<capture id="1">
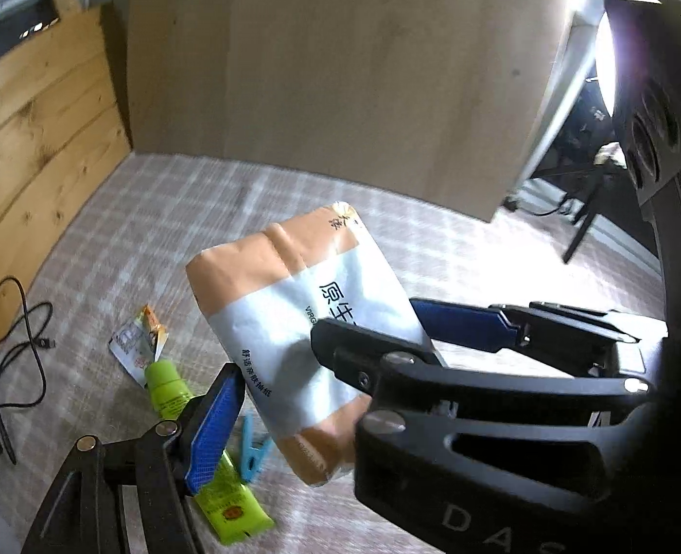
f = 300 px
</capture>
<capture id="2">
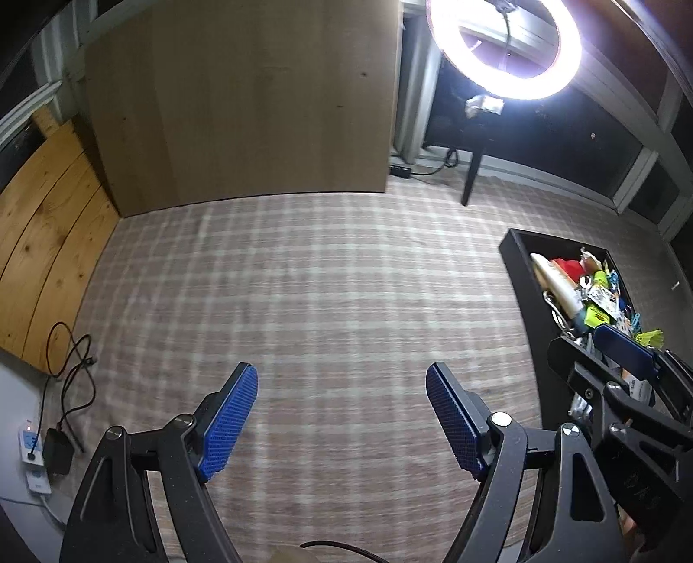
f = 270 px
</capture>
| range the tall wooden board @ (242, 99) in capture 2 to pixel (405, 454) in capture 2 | 489 mm |
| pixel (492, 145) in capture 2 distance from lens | 482 mm |
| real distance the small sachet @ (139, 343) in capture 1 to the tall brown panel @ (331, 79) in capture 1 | 319 mm |
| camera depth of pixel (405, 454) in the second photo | 228 mm |
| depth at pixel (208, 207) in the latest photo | 399 mm |
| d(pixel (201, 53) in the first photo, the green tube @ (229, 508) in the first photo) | 444 mm |
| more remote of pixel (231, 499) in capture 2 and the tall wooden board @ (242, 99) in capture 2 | The tall wooden board @ (242, 99) in capture 2 |
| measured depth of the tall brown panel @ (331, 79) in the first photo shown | 273 mm |
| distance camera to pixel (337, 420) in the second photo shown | 246 mm |
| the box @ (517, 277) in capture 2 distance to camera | 327 mm |
